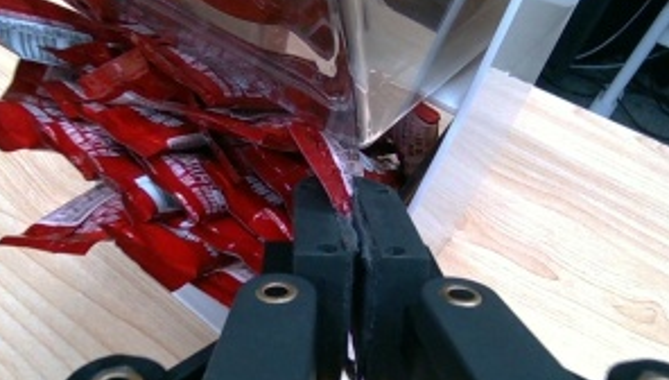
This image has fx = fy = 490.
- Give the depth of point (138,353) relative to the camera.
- About 19 cm.
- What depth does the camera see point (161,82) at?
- About 12 cm.
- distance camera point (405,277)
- About 8 cm.
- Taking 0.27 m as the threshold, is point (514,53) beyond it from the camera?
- No.
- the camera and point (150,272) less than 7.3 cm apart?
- No.
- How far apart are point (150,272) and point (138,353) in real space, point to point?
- About 10 cm.
